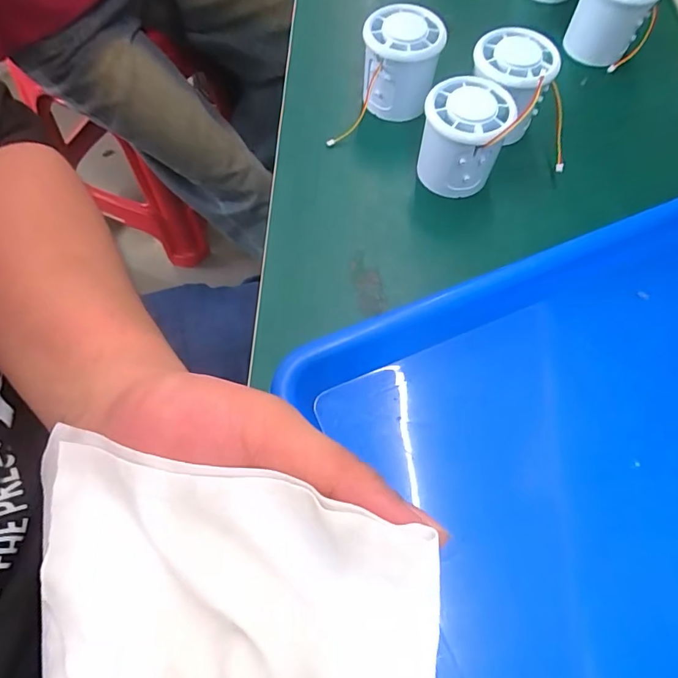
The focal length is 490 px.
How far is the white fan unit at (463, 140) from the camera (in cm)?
33.6
